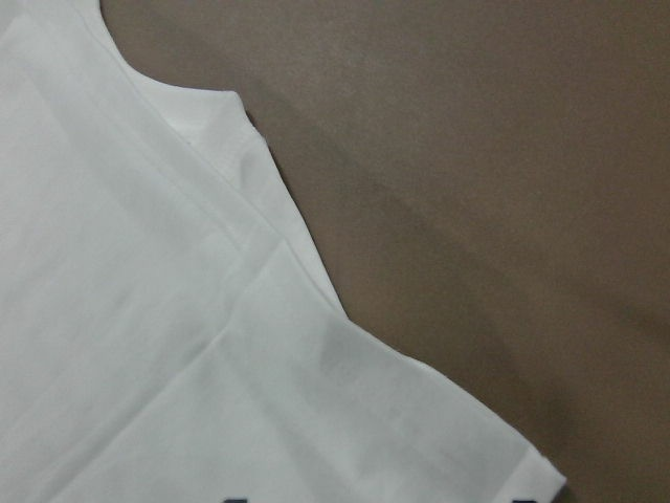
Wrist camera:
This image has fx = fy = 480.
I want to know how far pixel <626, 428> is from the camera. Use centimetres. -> 15.2 centimetres
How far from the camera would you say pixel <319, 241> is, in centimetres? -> 19.9 centimetres
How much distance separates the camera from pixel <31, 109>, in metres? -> 0.261 metres
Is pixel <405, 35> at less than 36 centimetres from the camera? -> Yep
